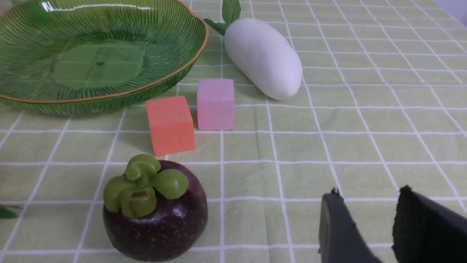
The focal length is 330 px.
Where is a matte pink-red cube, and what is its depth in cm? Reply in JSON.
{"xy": [216, 91], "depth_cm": 29.8}
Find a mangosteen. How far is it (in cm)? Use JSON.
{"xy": [154, 213], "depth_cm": 18.8}
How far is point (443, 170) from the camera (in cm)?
29.1
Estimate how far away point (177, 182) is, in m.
0.194
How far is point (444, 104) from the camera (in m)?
0.358
